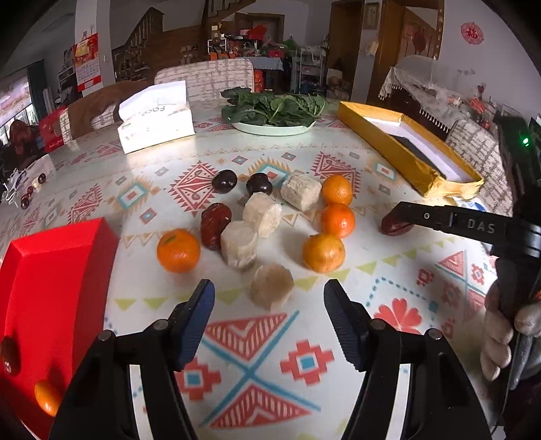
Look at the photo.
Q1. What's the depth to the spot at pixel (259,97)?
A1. 31.6 centimeters

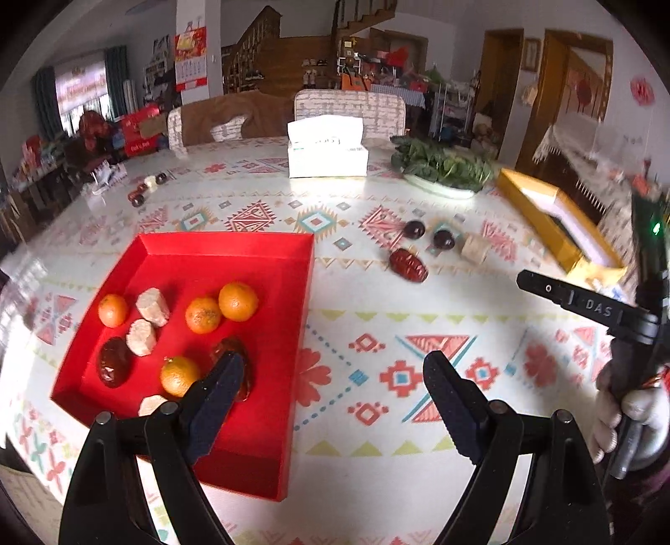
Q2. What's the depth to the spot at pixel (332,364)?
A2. 20.3 centimeters

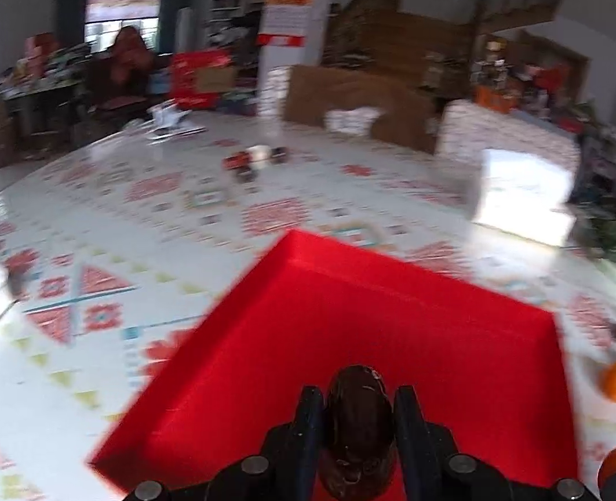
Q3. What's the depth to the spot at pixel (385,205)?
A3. 44.5 centimeters

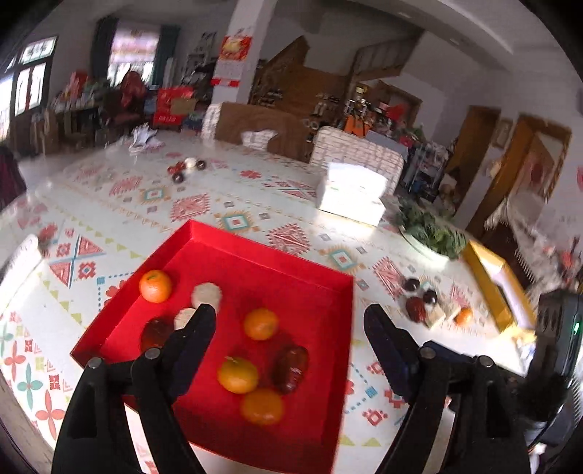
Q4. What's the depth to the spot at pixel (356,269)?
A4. 34.9 centimeters

